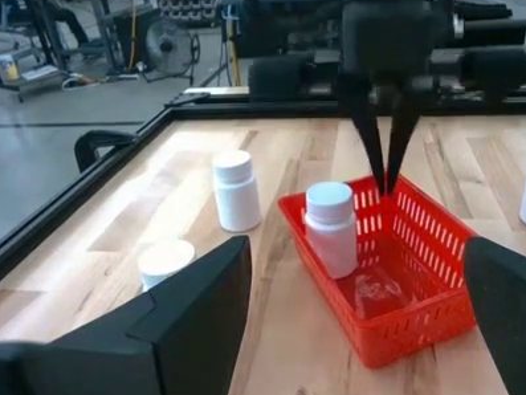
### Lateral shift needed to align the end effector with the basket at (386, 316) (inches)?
1.0 in to the right, roughly.

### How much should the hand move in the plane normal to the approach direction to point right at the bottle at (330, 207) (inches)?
Move the gripper 0.1 in to the left and 2.8 in down.

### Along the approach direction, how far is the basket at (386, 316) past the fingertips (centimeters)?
10.1 cm forward.

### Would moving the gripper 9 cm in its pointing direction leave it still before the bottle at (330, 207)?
Yes

